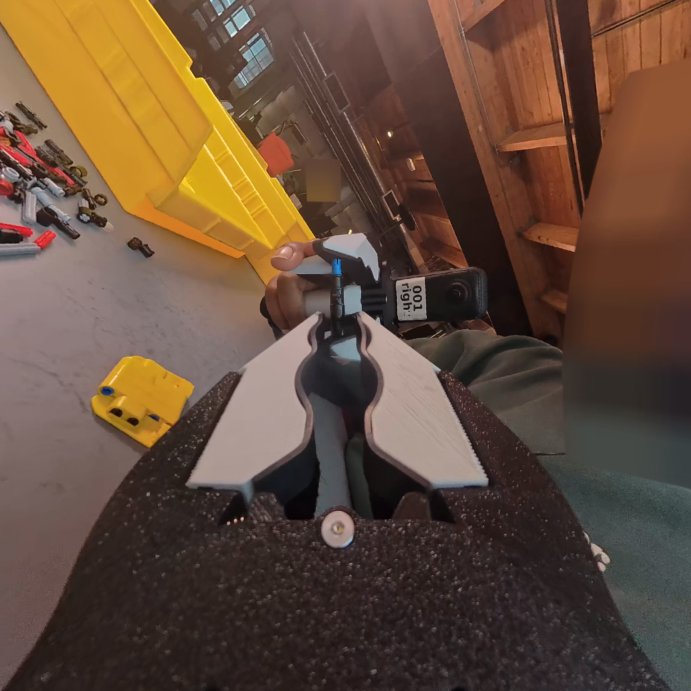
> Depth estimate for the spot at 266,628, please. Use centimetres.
About 4.1 cm from the camera.
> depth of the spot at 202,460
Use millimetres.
Roughly 68 mm.
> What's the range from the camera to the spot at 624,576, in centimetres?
The camera is 18.6 cm from the spot at 624,576.
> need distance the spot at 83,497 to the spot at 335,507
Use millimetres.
It's about 195 mm.
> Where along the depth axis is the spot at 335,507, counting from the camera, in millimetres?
Maybe 257 mm.
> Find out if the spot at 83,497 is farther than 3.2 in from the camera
yes
